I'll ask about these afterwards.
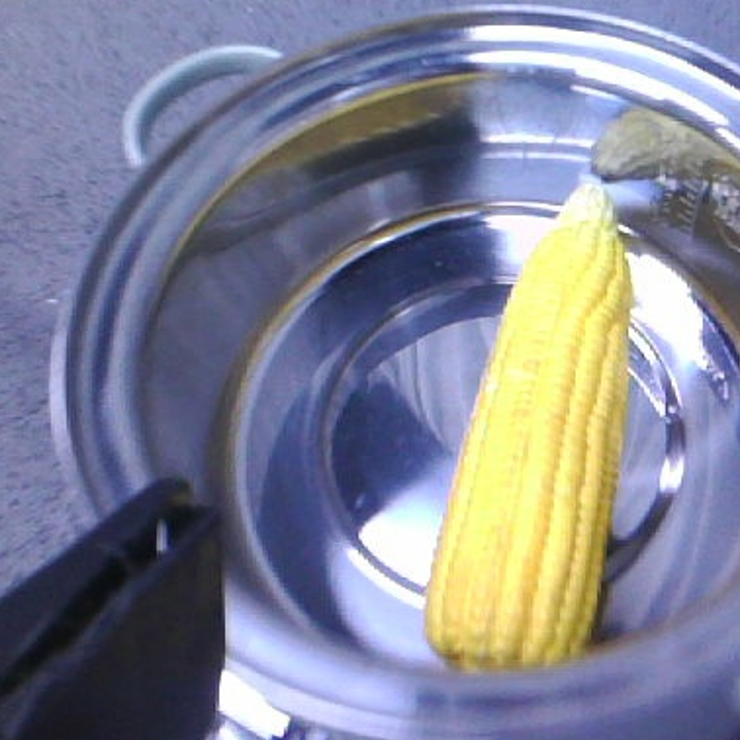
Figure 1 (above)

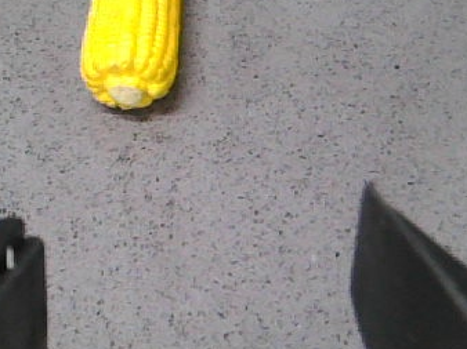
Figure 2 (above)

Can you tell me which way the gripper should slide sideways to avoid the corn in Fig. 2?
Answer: right
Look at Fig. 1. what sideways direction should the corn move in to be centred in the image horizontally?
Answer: left
